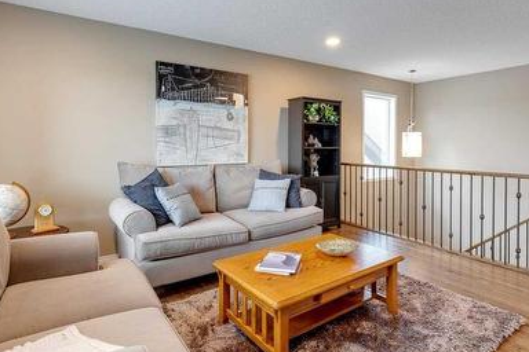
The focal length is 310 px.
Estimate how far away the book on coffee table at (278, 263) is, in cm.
177.0
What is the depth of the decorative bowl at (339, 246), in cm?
197.2
